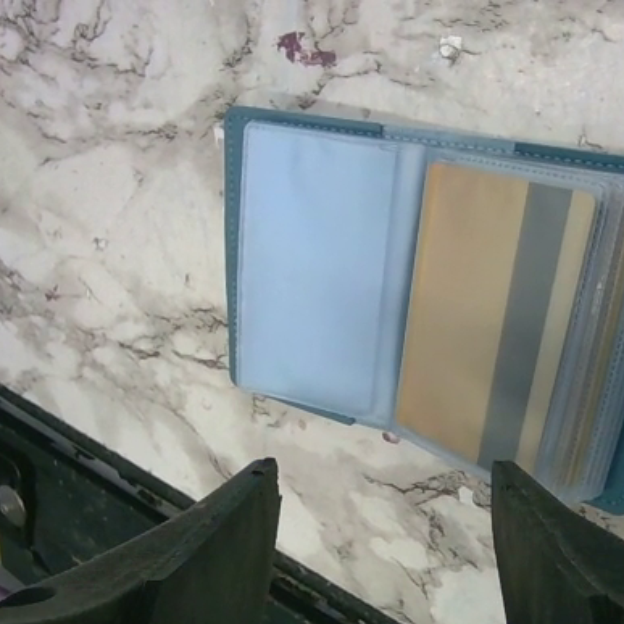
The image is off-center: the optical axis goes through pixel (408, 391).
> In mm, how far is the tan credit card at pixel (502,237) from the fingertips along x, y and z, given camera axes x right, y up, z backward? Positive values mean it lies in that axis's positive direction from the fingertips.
(32, 61, -23)
